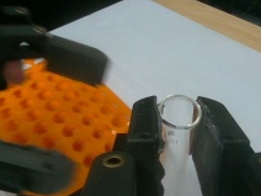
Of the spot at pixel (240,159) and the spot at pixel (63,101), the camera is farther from the spot at pixel (63,101).
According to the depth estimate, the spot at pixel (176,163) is 9.4 cm from the camera.
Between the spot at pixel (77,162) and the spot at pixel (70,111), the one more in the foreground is the spot at pixel (77,162).
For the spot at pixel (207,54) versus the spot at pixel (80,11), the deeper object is the spot at pixel (80,11).
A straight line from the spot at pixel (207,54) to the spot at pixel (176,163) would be 34.7 cm long.
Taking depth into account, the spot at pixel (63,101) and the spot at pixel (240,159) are 25.2 cm apart.
